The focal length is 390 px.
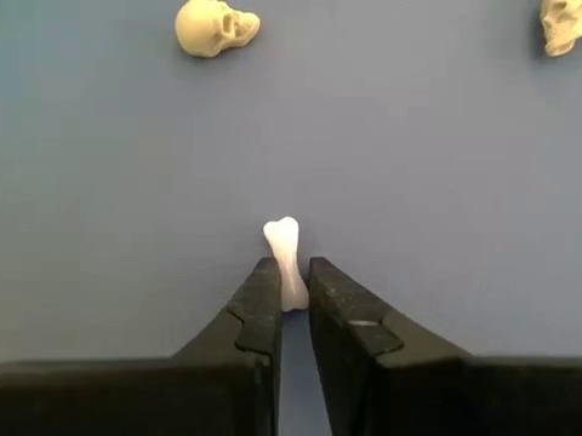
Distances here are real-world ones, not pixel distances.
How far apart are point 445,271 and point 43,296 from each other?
11.4 centimetres

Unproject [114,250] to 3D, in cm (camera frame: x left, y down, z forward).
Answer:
(5.0, 0.9, 10.8)

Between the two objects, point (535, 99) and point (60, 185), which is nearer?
point (60, 185)

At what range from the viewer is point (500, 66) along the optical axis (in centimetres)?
13.1

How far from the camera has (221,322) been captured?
68mm

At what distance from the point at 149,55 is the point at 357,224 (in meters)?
0.082

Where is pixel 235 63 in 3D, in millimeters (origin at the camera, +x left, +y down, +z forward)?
(17, -48, 121)

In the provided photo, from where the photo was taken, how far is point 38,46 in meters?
0.115

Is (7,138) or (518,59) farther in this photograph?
(518,59)

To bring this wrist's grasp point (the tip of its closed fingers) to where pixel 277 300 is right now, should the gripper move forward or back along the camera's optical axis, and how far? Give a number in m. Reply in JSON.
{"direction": "back", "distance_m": 0.031}

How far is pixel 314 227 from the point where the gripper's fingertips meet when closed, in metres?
0.018

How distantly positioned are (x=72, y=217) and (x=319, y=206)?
2.83 inches

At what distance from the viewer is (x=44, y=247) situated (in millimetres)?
106

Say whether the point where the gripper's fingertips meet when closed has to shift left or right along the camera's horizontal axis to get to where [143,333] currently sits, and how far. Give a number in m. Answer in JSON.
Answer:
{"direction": "left", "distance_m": 0.040}

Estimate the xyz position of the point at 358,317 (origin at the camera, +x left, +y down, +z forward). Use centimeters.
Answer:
(-1.2, 1.8, 7.3)

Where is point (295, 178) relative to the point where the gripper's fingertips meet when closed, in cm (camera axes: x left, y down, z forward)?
(-0.1, -3.0, 0.7)

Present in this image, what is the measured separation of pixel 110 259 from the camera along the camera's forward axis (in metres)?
0.107

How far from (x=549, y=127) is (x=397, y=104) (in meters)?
0.048

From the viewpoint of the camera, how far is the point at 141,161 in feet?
0.370

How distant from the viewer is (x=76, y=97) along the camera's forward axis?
11.4 cm

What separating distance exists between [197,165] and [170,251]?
0.026m

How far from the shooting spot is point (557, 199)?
0.411 feet

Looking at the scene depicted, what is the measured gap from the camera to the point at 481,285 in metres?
0.118

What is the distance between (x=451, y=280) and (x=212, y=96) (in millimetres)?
89
